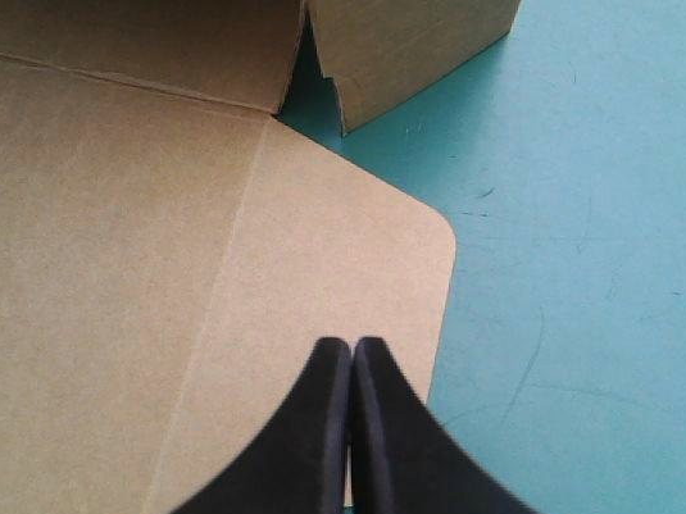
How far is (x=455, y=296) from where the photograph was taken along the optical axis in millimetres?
275

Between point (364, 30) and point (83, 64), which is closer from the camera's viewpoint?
point (364, 30)

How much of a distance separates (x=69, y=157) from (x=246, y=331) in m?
0.117

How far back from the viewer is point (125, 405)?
26.4 centimetres

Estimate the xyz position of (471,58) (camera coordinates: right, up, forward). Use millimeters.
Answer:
(62, 96, 302)

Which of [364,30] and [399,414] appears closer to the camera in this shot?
[399,414]

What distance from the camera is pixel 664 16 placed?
1.004 feet

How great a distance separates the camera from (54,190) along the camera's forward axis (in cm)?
28.7

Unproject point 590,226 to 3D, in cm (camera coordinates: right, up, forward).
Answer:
(11.0, 1.4, 28.2)

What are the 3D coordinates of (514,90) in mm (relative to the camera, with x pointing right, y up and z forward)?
(82, 80, 298)

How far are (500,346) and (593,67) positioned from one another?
0.142m

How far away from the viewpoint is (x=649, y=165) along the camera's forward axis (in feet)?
0.944

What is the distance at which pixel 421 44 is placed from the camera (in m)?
0.254

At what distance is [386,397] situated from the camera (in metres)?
0.096

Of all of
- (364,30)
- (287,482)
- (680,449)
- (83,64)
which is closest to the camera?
(287,482)

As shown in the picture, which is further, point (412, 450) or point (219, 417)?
point (219, 417)

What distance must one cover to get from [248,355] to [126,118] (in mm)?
126

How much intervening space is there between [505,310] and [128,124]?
19.1 centimetres

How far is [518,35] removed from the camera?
1.001ft

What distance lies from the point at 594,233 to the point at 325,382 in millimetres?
215

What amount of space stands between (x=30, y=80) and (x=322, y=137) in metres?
0.143

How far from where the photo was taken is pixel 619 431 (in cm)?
26.1

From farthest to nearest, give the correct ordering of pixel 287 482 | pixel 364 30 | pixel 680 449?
pixel 680 449
pixel 364 30
pixel 287 482
